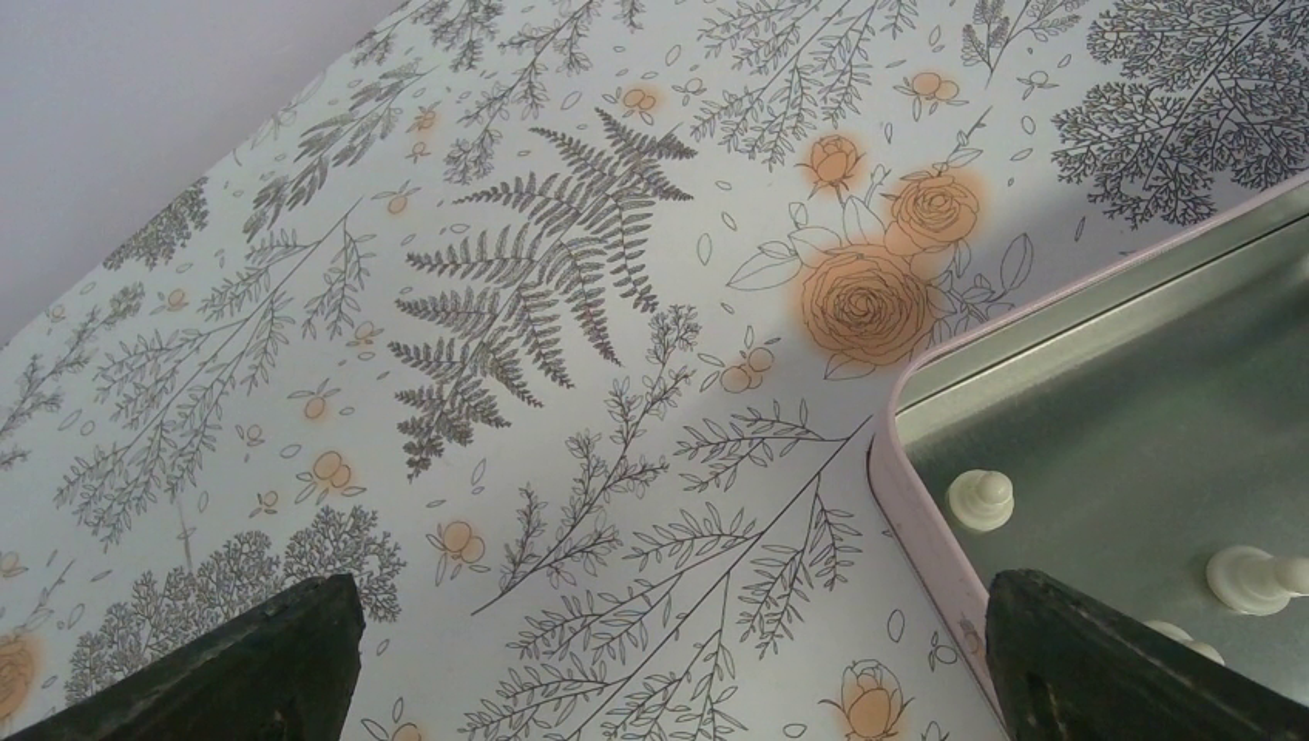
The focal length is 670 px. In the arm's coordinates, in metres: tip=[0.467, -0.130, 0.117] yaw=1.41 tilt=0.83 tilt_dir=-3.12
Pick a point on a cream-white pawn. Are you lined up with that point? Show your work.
Cream-white pawn: at (1257, 579)
Where the gripper would land if lowered straight down: (746, 622)
Error right in the picture: about 0.124 m
Error up in the picture: about 0.008 m
Picture right, in the arm's axes = (cos(yaw), sin(yaw)) = (cos(1.41), sin(1.41)) = (0.160, 0.987)
Picture up, in the arm's axes = (-sin(yaw), cos(yaw)) = (-0.987, 0.160)
Move = error right * picture right + error up * picture up = 0.124 * (0.160, 0.987) + 0.008 * (-0.987, 0.160) = (0.012, 0.124) m
Target = tip + move = (0.467, -0.130) + (0.012, 0.124) = (0.479, -0.006) m
Length of the move = sqrt(0.012^2 + 0.124^2) = 0.125 m
Lined up (within 0.02 m)? 0.125 >= 0.02, so no
